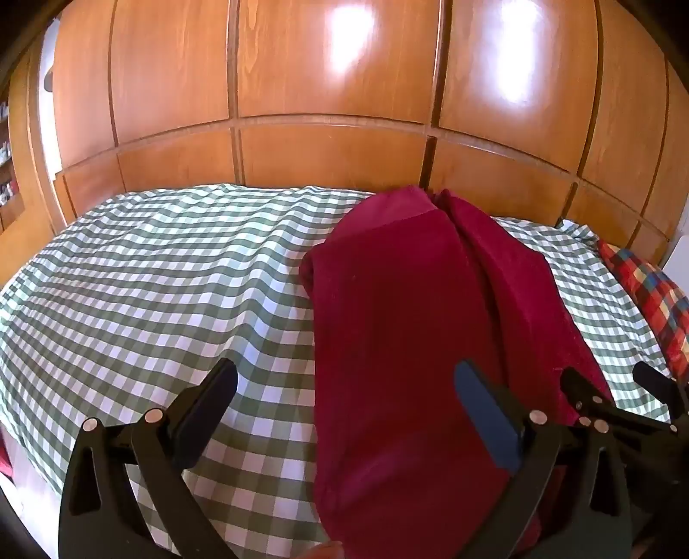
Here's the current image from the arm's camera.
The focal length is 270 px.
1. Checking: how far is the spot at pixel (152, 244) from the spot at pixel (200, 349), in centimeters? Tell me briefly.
distance from the spot at pixel (152, 244) to the spot at pixel (200, 349) is roughly 24.6 cm
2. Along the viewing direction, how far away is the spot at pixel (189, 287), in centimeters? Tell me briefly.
The estimated depth of the spot at pixel (189, 287) from the camera is 26.7 cm.
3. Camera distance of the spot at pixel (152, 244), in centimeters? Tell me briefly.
The estimated depth of the spot at pixel (152, 244) from the camera is 33.2 cm.
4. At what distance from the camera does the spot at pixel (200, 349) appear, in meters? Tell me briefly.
The z-distance from the camera to the spot at pixel (200, 349) is 0.207 m.
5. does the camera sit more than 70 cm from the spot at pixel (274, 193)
no
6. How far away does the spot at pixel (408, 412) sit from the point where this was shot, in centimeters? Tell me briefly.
The estimated depth of the spot at pixel (408, 412) from the camera is 15.6 cm.
